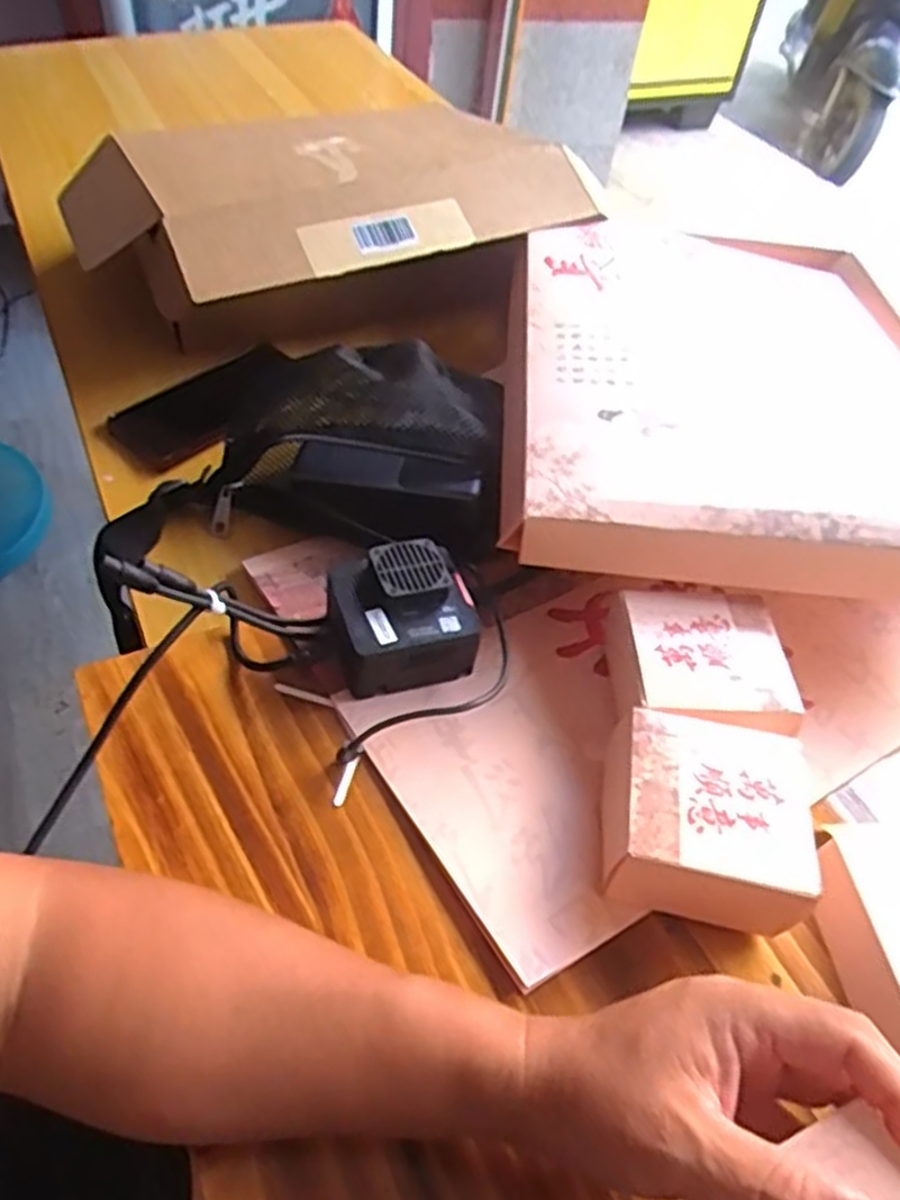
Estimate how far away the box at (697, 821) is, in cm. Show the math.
Edge pixels: (709, 720), (709, 924)
Actual size ≈ 10.1 cm
Size in pixels = 924 − 720 = 204 px
Focal length ≈ 830 px
Depth = focal length × actual size ÷ size in pixels = 830 × 10.1 ÷ 204 = 41.1 cm
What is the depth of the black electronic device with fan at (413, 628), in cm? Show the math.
Edge pixels: (331, 640), (474, 603)
Actual size ≈ 8.6 cm
Size in pixels = √((474 − 331)² + (640 − 603)²) = 148 px
Depth = focal length × actual size ÷ size in pixels = 830 × 8.6 ÷ 148 = 48.2 cm
